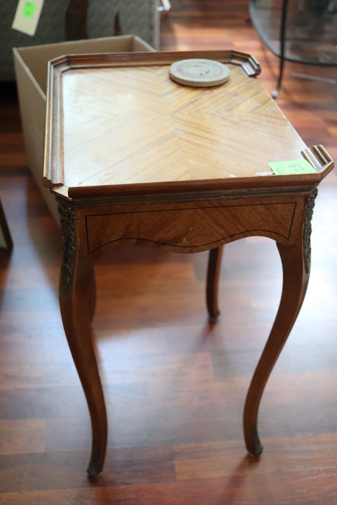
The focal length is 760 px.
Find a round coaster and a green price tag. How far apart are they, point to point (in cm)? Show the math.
Round coaster: pixel (199, 72), depth ≈ 133.0 cm
Green price tag: pixel (291, 167), depth ≈ 108.2 cm
Offset in the image plane ≈ 22.9 cm
Depth offset = 133.0 − 108.2 = 24.8 cm
Total distance = √(offset in the image plane² + depth offset²) = √(22.9² + 24.8²) = 33.8 cm
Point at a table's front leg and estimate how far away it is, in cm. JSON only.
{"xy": [81, 332], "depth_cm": 115.3}
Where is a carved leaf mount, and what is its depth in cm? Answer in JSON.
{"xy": [68, 244], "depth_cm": 106.8}
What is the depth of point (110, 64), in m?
1.38
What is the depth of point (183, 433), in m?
1.40
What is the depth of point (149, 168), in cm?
108.4
